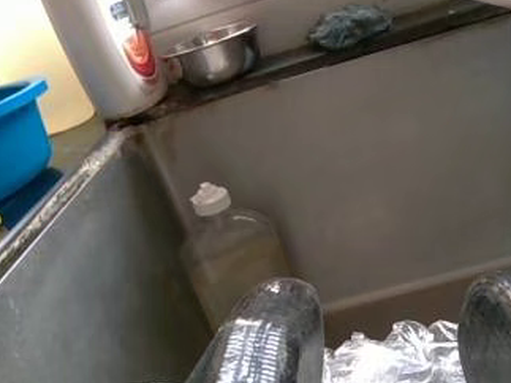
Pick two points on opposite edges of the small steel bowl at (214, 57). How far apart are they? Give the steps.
Physical size ≈ 6.3 cm
Edges: (182, 68), (256, 43)
Size in pixels = √((256 - 182)² + (68 - 43)²) = 78 px
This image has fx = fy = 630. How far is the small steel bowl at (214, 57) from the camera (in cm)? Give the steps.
Distance from the camera = focal length · physical size / size in pixels = 630 · 6.3 / 78 = 50.9 cm
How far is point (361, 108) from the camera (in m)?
0.517
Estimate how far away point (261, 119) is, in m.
0.519
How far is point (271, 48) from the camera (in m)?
0.542
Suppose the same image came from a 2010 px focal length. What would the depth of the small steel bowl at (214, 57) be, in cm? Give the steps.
Distance from the camera = focal length · physical size / size in pixels = 2010 · 6.3 / 78 = 162.3 cm
